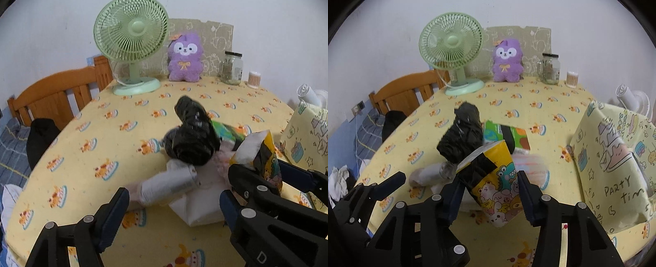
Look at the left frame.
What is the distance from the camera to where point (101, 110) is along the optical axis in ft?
1.226

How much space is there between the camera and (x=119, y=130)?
28.2 centimetres

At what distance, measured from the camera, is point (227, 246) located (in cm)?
10.2

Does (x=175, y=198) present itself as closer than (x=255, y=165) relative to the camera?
No

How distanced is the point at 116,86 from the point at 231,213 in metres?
0.542

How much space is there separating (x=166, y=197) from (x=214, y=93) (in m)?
0.396

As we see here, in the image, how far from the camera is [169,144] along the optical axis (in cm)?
18.5

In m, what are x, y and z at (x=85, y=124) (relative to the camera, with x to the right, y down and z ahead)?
(-0.188, -0.027, 0.316)

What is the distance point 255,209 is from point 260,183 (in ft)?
0.085

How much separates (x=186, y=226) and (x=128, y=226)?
0.061 meters

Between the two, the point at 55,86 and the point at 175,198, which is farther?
the point at 55,86

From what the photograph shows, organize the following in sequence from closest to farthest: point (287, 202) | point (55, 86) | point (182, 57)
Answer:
point (287, 202) → point (182, 57) → point (55, 86)

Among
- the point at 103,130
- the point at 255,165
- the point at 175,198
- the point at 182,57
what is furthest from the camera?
the point at 182,57

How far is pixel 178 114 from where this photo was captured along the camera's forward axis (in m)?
0.192

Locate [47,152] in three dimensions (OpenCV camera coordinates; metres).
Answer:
(-0.251, 0.030, 0.240)

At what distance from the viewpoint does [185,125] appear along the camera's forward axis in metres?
0.158

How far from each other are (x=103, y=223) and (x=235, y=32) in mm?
765

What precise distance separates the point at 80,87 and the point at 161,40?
0.493 m

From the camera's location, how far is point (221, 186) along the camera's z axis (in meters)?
0.138

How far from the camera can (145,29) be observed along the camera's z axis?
0.316 meters

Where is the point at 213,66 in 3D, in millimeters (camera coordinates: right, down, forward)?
(223, -320, 608)

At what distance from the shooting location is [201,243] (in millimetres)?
109

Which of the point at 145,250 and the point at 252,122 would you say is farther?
the point at 252,122
